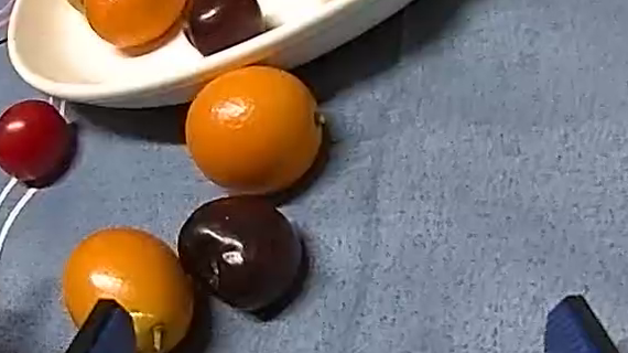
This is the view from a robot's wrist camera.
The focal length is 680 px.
6 centimetres: is the dark fruit at (240,247) wider than that?
No
What's the depth to the orange at (252,127) in centimetres? Reply in plain English.
Depth: 18.3 centimetres.
